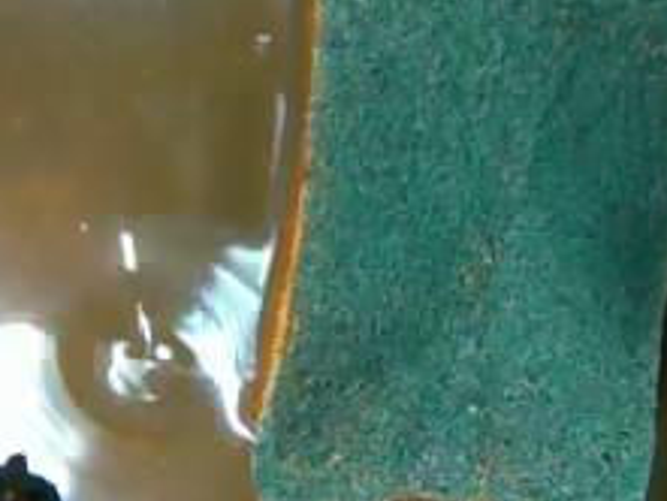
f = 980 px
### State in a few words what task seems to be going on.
Wiping or cleaning a surface

### Checking: how far is the green sponge at <490, 194> from my camera right now? [centimeters] Use a full sentence.
The green sponge at <490, 194> appears at a camera distance of 13.2 cm.

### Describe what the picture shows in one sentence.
A close-up of a sponge with a green scouring side and an orange edge, next to a shiny brownish surface with bright reflections.

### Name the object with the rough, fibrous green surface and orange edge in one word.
Sponge

